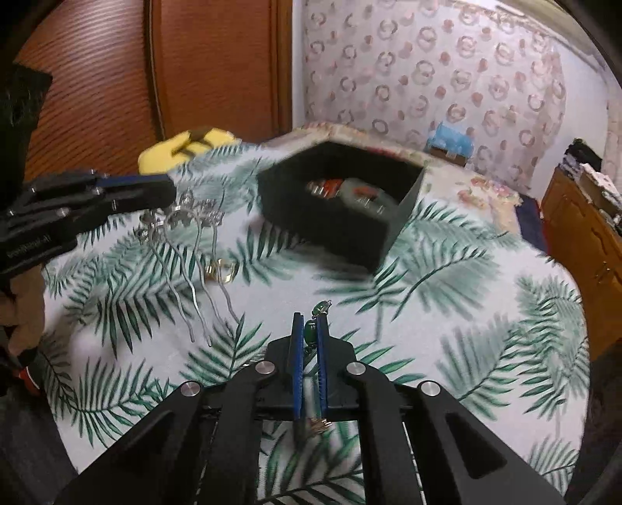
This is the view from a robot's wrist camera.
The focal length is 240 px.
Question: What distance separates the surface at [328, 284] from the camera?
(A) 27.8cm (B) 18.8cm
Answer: B

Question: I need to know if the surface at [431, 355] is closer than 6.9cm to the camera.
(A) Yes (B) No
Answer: B

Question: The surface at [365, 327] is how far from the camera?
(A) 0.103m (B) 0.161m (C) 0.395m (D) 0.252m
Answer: B

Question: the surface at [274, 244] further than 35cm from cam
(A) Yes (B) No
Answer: B

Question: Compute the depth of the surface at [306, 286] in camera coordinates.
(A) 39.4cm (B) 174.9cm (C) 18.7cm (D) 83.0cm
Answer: C

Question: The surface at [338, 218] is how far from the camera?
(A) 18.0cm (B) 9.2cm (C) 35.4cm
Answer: A

